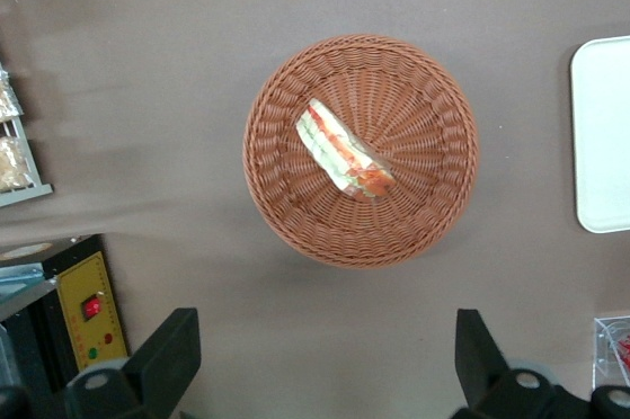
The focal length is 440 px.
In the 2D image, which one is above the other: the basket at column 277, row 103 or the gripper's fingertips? the basket at column 277, row 103
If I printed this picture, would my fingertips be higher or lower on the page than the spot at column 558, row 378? higher
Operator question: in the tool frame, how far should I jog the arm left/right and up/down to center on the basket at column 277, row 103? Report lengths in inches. left by 3.7 inches, up by 3.1 inches
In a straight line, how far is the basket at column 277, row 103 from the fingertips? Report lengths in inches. approx 16.8 inches
